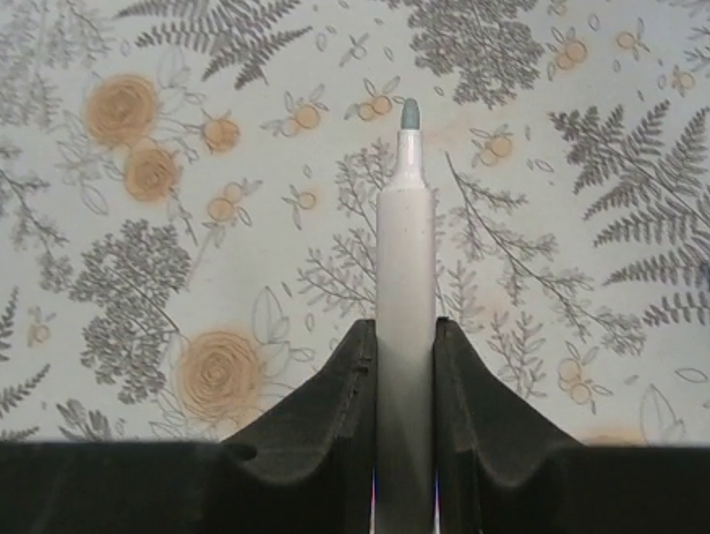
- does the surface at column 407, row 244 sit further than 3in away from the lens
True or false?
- true
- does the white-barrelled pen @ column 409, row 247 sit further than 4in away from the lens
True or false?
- true
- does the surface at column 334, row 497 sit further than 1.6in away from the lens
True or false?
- true
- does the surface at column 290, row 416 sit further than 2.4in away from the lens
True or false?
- true
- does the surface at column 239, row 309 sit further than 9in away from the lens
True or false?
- true
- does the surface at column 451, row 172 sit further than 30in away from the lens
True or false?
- false
